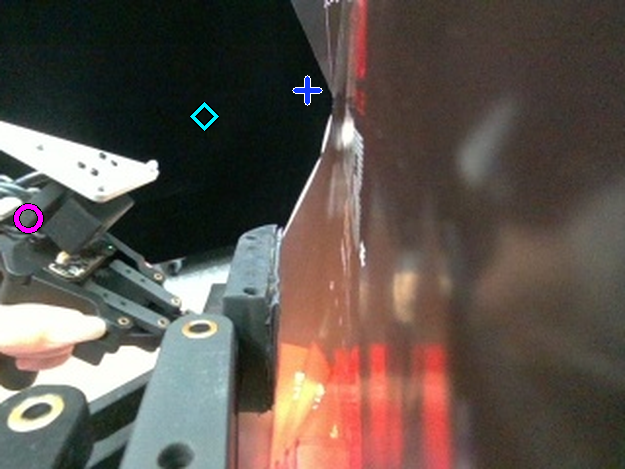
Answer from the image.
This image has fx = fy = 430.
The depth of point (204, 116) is one hundred thirty-one centimetres.
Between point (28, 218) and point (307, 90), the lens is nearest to point (28, 218).
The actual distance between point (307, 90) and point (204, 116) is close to thirty-nine centimetres.
